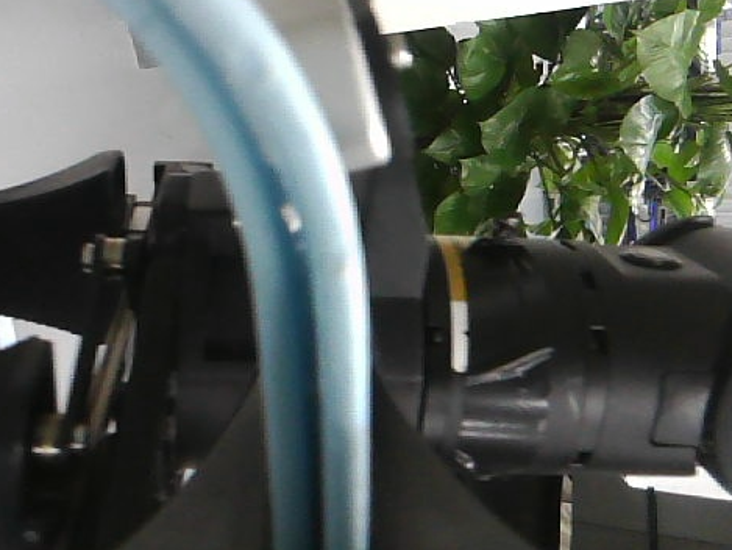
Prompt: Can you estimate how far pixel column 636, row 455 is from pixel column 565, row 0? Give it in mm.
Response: About 1130 mm apart.

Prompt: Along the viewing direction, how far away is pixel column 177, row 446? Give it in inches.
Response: Roughly 6.8 in from the viewpoint.

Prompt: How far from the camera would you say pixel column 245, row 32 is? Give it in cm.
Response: About 7.4 cm.

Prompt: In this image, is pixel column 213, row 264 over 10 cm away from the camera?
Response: Yes

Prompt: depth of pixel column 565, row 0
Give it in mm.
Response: Approximately 1197 mm.

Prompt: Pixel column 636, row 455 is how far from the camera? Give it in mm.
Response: Looks like 198 mm.

